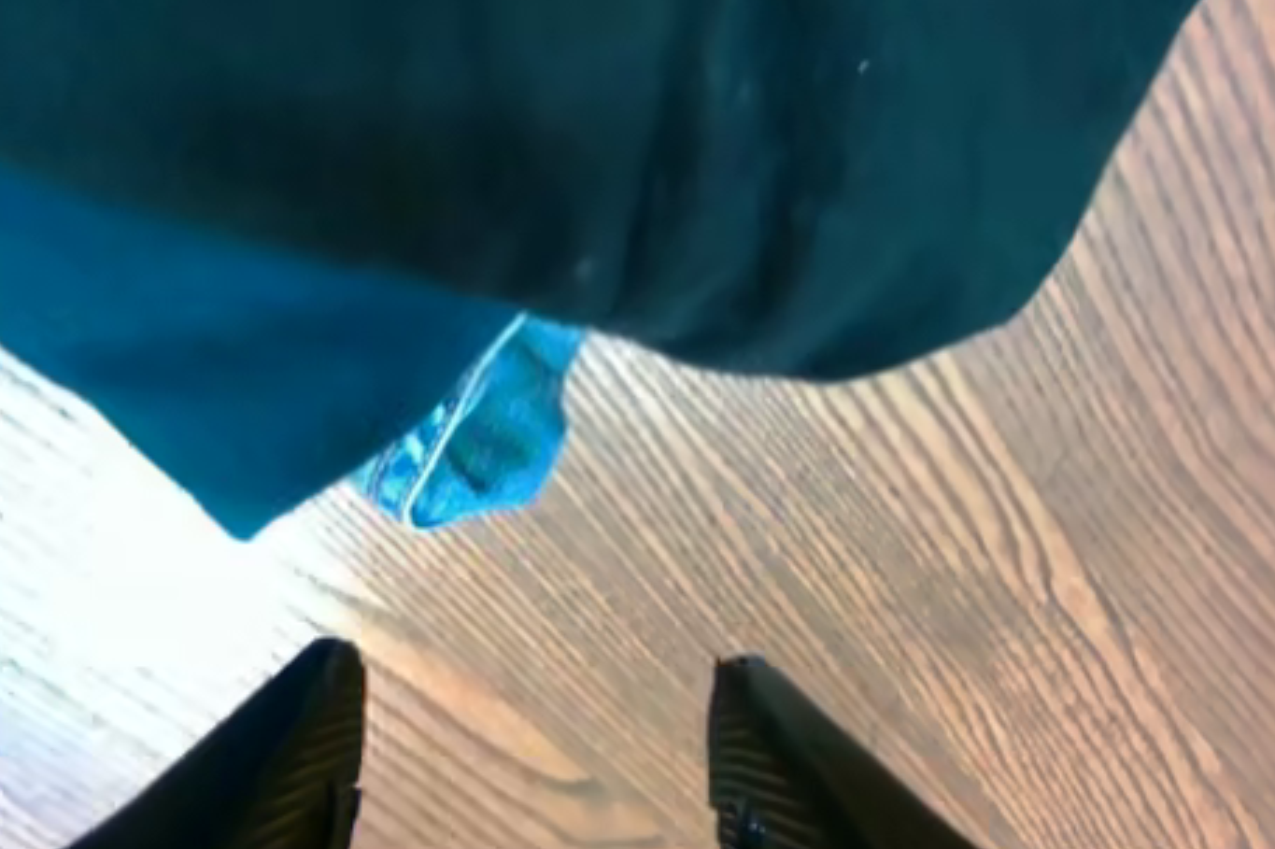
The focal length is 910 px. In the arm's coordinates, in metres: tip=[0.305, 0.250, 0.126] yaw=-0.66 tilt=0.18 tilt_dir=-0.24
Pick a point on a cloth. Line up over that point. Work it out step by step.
Cloth: pixel (463, 472)
Where the gripper would land: (450, 298)
Offset right in the image ≈ -0.001 m
Offset up in the image ≈ -0.027 m
Image right, in the arm's axes = (cos(yaw), sin(yaw)) = (cos(-0.66), sin(-0.66)) = (0.790, -0.613)
Image up, in the arm's axes = (-sin(yaw), cos(yaw)) = (0.613, 0.790)
Move = offset right × image right + offset up × image up = -0.001 × (0.790, -0.613) + (-0.027) × (0.613, 0.790) = (-0.017, -0.021) m
Goal = tip + move = (0.305, 0.250) + (-0.017, -0.021) = (0.288, 0.229) m
Distance to move = √((-0.017)² + (-0.021)²) = 0.027 m
Already lined up (within 0.02 m)? 0.027 ≥ 0.02, so no
